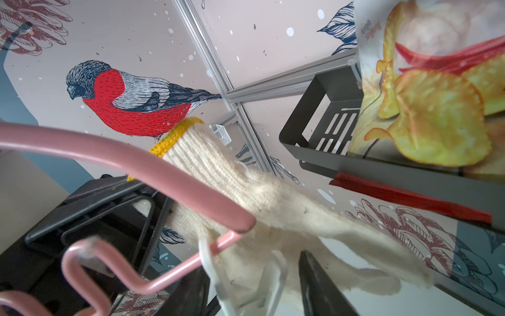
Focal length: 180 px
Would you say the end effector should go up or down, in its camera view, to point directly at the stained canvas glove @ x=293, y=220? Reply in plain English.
Direction: up.
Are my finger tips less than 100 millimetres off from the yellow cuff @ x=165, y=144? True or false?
True.
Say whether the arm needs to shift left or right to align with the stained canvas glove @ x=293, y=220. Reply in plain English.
Right.
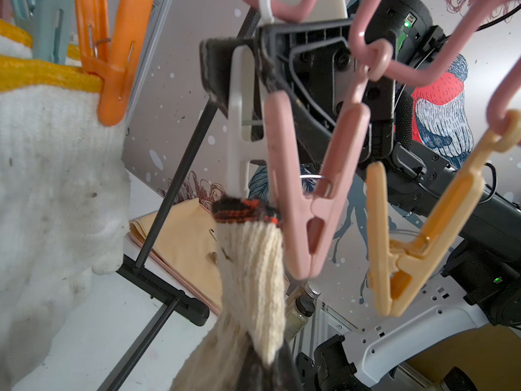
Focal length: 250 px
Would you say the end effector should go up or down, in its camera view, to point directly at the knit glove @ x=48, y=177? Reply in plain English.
Direction: up.
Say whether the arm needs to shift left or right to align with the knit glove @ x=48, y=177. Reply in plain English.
Left.
